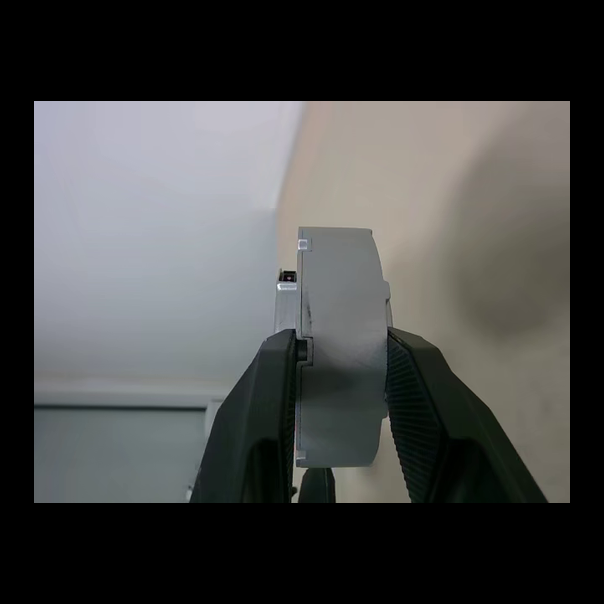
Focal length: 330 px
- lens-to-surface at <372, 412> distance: 9.1 centimeters
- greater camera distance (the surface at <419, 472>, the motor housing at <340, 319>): the motor housing at <340, 319>
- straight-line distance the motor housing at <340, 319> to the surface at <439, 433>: 3.8 centimeters
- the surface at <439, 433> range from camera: 6.2 centimeters
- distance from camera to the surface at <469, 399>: 6.7 centimeters
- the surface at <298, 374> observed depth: 8.6 centimeters
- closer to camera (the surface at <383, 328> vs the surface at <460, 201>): the surface at <383, 328>
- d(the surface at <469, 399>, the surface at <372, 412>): 3.0 centimeters
